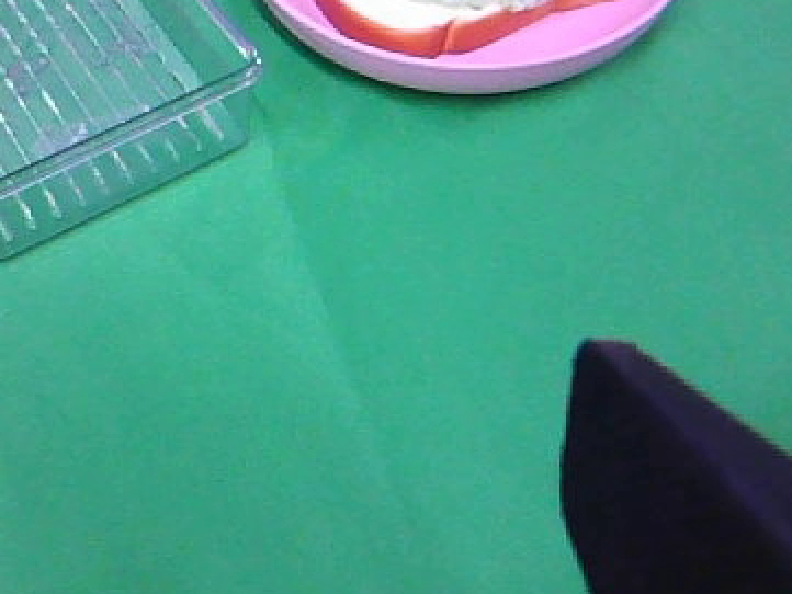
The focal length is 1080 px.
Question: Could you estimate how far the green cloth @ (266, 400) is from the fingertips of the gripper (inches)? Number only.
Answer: 10.8

